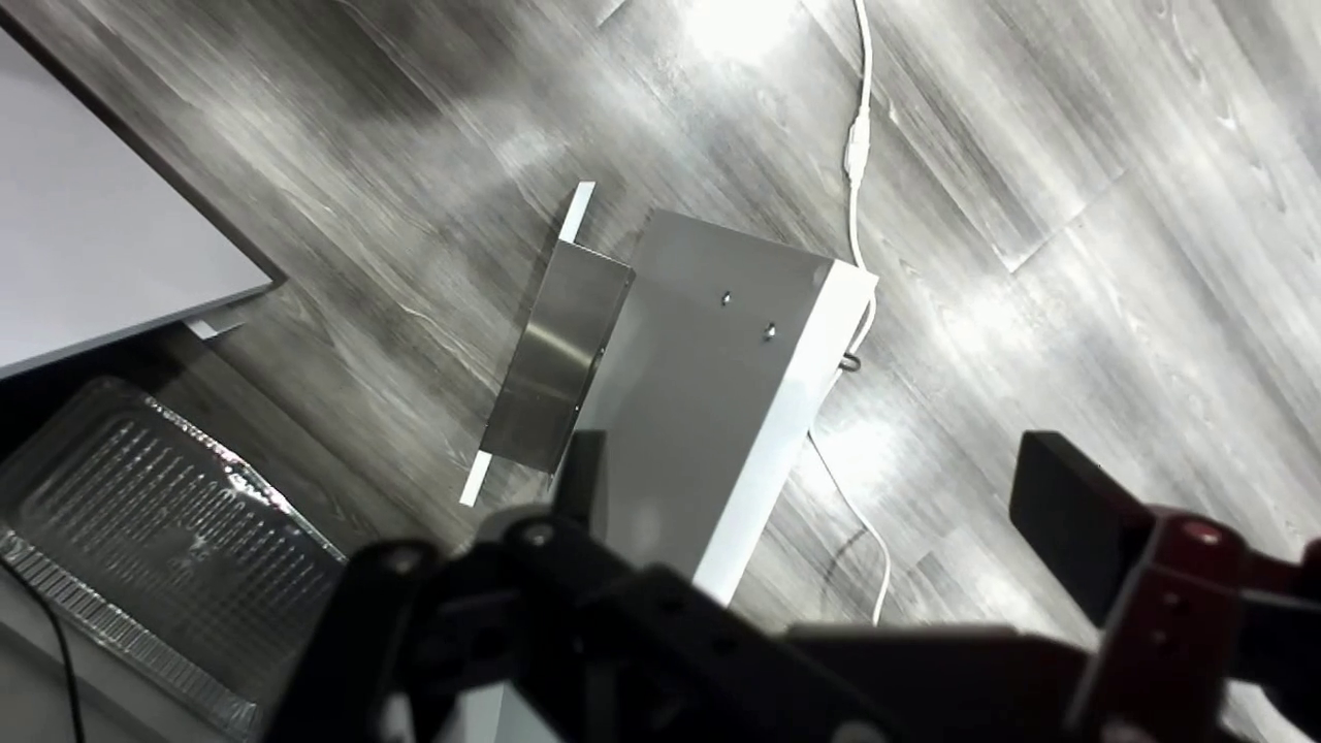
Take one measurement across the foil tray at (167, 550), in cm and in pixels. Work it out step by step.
Real size ~ 33.5 cm
Edge pixels: (98, 642), (233, 454)
Size in the image = sqrt((233 - 98)**2 + (642 - 454)**2) = 231 px
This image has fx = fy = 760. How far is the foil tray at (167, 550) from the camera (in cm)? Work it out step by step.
Depth = focal length * real size / size in the image = 760 * 33.5 / 231 = 110.2 cm
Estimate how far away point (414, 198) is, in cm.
101.8
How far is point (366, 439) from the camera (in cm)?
108.9
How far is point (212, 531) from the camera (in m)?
1.083
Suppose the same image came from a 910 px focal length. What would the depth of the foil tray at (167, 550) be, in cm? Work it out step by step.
Depth = focal length * real size / size in the image = 910 * 33.5 / 231 = 132.0 cm
